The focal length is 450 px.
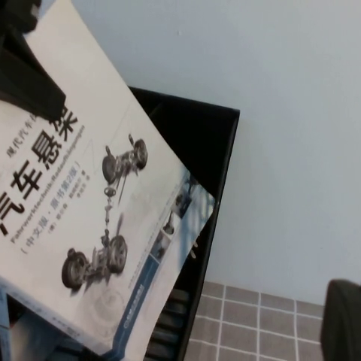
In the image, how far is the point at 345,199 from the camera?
0.54 metres

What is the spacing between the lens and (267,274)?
622mm

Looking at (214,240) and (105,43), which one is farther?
(214,240)

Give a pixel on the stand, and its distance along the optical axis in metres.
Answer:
[201,150], 0.503 metres

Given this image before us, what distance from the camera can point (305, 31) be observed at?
1.424 feet

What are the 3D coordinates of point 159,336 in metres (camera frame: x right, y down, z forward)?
(-0.025, 0.191, 0.548)

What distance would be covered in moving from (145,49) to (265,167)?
0.621 ft

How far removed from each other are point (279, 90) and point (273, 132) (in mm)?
48

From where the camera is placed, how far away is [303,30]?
43.4 cm

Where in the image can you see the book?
[74,195]

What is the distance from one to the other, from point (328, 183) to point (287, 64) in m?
0.15

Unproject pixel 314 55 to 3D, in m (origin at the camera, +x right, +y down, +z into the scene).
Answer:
(0.130, -0.122, 0.448)

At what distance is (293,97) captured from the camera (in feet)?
1.57

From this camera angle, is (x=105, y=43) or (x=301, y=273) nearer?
(x=105, y=43)

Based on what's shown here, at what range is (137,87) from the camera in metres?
0.50

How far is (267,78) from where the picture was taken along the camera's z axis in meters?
0.47

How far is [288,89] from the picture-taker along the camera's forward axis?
474 mm

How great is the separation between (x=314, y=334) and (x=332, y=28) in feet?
1.24
